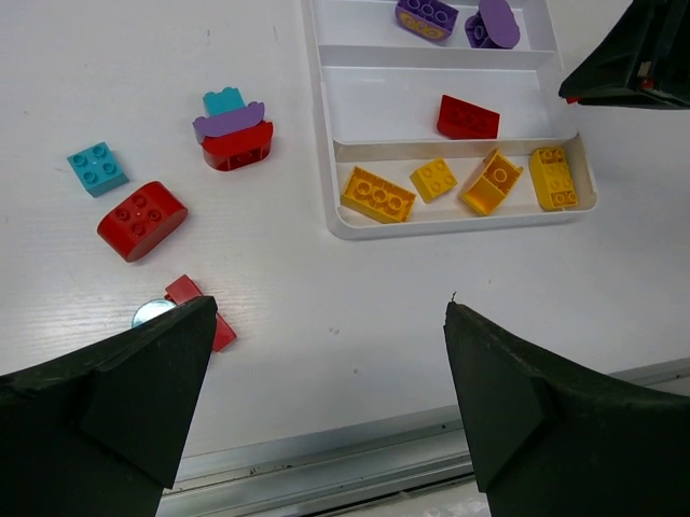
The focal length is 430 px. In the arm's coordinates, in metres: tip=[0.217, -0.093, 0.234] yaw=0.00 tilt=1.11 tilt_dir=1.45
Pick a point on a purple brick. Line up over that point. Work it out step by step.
Purple brick: pixel (229, 123)
Spot straight below the gripper: (276, 335)
Offset right in the picture ≈ -0.049 m
Offset up in the picture ≈ 0.174 m
Picture right, in the arm's axes = (cos(yaw), sin(yaw)) = (cos(0.00), sin(0.00)) = (1.000, 0.000)
Picture up, in the arm's axes = (-sin(yaw), cos(yaw)) = (0.000, 1.000)
Move = offset right * picture right + offset up * picture up = -0.049 * (1.000, 0.000) + 0.174 * (0.000, 1.000) = (-0.049, 0.174) m
Goal = tip + move = (0.217, -0.093) + (-0.049, 0.174) = (0.168, 0.081) m
Length of the move = sqrt((-0.049)^2 + 0.174^2) = 0.181 m
Lined up before the move (within 0.02 m)? 0.181 >= 0.02, so no
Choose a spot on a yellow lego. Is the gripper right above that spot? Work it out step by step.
Yellow lego: pixel (370, 194)
Spot straight below the gripper: (276, 335)
Offset right in the picture ≈ 0.078 m
Offset up in the picture ≈ 0.127 m
Picture right, in the arm's axes = (cos(yaw), sin(yaw)) = (cos(0.00), sin(0.00)) = (1.000, 0.000)
Picture up, in the arm's axes = (-sin(yaw), cos(yaw)) = (0.000, 1.000)
Move = offset right * picture right + offset up * picture up = 0.078 * (1.000, 0.000) + 0.127 * (0.000, 1.000) = (0.078, 0.127) m
Goal = tip + move = (0.217, -0.093) + (0.078, 0.127) = (0.295, 0.034) m
Length of the move = sqrt(0.078^2 + 0.127^2) = 0.149 m
Lined up (within 0.02 m)? 0.149 >= 0.02, so no
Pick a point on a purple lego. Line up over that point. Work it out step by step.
Purple lego: pixel (492, 27)
Spot straight below the gripper: (276, 335)
Offset right in the picture ≈ 0.204 m
Offset up in the picture ≈ 0.314 m
Picture right, in the arm's axes = (cos(yaw), sin(yaw)) = (cos(0.00), sin(0.00)) = (1.000, 0.000)
Picture up, in the arm's axes = (-sin(yaw), cos(yaw)) = (0.000, 1.000)
Move = offset right * picture right + offset up * picture up = 0.204 * (1.000, 0.000) + 0.314 * (0.000, 1.000) = (0.204, 0.314) m
Goal = tip + move = (0.217, -0.093) + (0.204, 0.314) = (0.421, 0.221) m
Length of the move = sqrt(0.204^2 + 0.314^2) = 0.374 m
Lined up before the move (within 0.02 m)? 0.374 >= 0.02, so no
